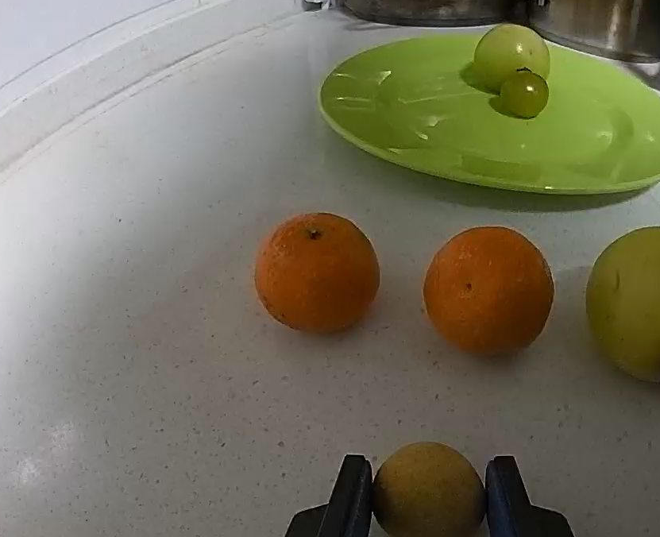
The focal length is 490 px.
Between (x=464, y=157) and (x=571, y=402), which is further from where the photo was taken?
(x=464, y=157)

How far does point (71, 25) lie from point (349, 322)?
0.391 m

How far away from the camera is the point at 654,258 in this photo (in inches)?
4.76

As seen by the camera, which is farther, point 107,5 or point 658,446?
point 107,5

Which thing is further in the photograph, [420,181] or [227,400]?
[420,181]

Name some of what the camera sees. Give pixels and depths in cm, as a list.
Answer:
- small yellow-brown fruit [426,496]: 10.1 cm
- bench [37,442]: 15.5 cm
- green plate [593,156]: 23.1 cm
- yellow-green apple [657,303]: 11.5 cm

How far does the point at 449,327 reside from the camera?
142mm

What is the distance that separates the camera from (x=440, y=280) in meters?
0.145

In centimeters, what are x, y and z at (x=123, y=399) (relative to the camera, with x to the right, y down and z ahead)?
(-7.7, 4.4, 16.4)

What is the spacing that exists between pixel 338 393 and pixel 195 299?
7.6 centimetres

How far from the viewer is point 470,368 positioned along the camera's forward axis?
0.152 meters

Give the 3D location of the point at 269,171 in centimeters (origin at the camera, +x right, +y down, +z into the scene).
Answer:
(-3.3, -5.1, 25.7)

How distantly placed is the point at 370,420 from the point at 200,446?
56 mm

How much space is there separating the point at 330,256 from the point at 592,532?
0.374ft

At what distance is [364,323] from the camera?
0.566ft

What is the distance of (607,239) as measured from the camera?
19.1 cm

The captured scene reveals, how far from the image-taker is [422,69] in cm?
32.2

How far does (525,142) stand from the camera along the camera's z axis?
9.67 inches
